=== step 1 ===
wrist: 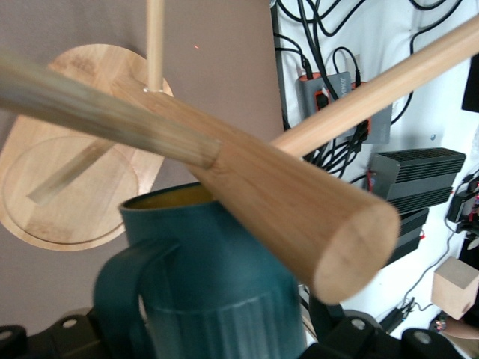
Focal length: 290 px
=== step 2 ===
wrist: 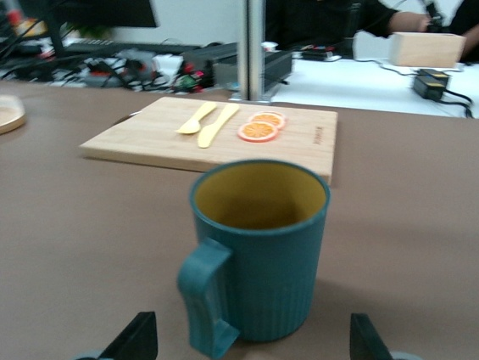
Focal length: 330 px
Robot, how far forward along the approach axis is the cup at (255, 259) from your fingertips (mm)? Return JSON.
{"result_mm": 9}
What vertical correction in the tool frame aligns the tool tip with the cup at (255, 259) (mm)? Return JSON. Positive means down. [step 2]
{"down_mm": -35}
